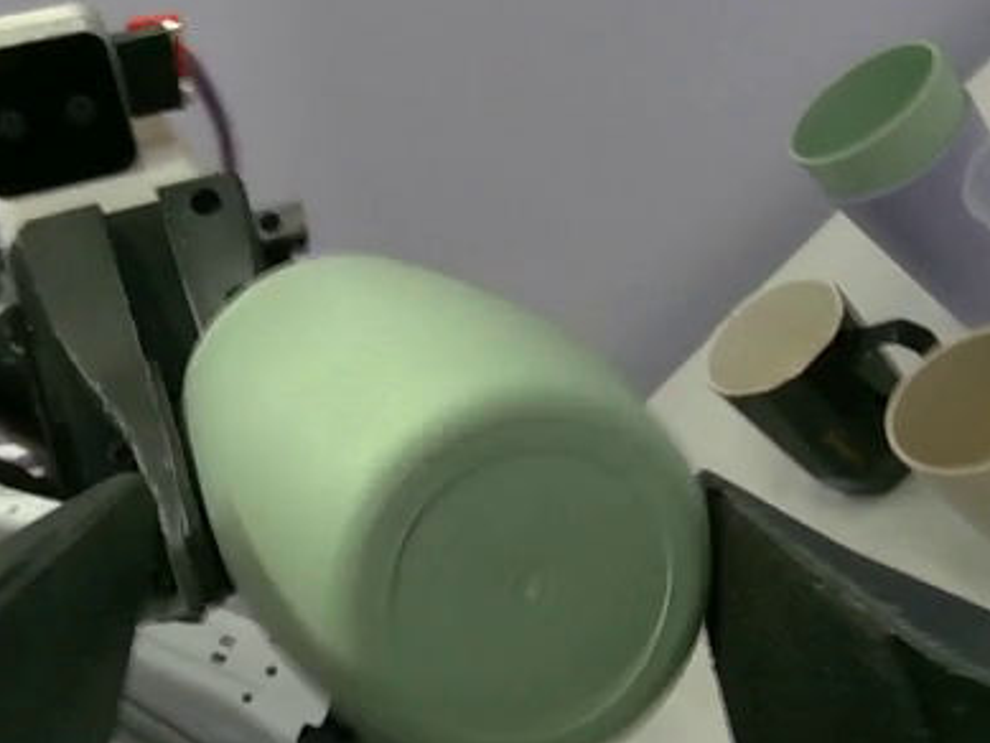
Were the lavender tumbler dragged directly away from the gripper, would it drift left or right in this view? Answer: right
Which statement about distance from the camera is false: the pale green cup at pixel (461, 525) is nearer or the lavender tumbler is nearer? Answer: the lavender tumbler is nearer
If the pale green cup were packed so it is in the same image column as the lavender tumbler, would that mean pushing it right? Answer: yes
At a constant speed, which of the lavender tumbler or the pale green cup would the camera reach sooner if heading straight for it? Answer: the pale green cup
